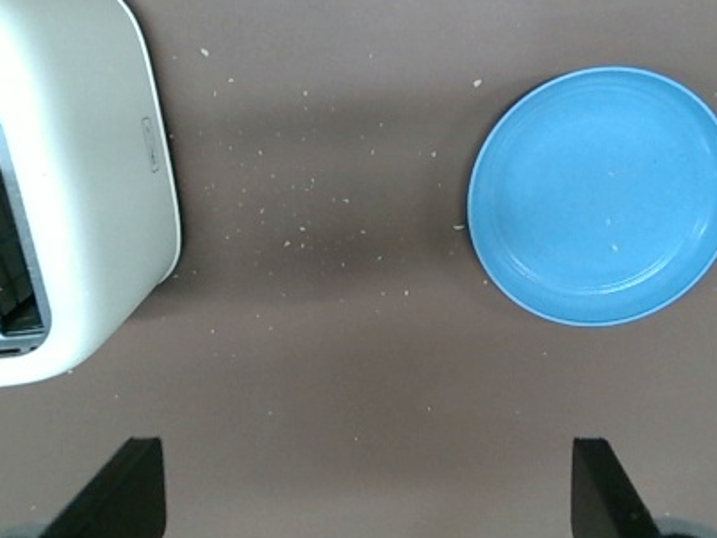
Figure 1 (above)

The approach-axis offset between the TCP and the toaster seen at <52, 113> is 7.8 inches.
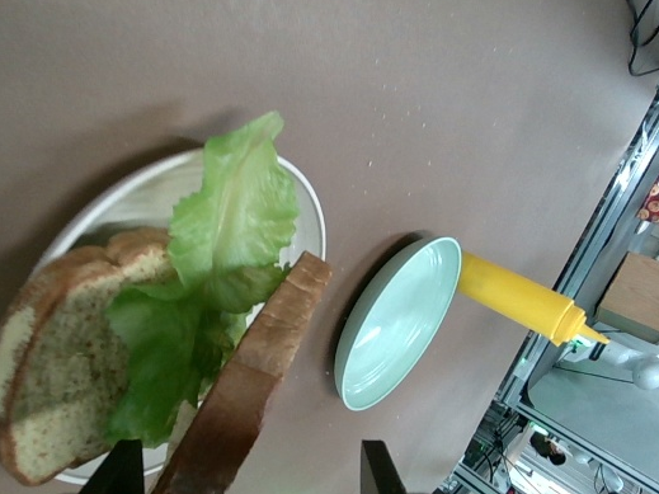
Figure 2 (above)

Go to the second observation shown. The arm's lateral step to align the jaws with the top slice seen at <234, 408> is 0.2 inches to the left.
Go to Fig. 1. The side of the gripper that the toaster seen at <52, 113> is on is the left.
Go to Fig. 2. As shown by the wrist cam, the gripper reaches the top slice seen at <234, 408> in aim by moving up.
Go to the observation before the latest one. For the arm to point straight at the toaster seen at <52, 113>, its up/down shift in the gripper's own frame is 3.4 inches up.
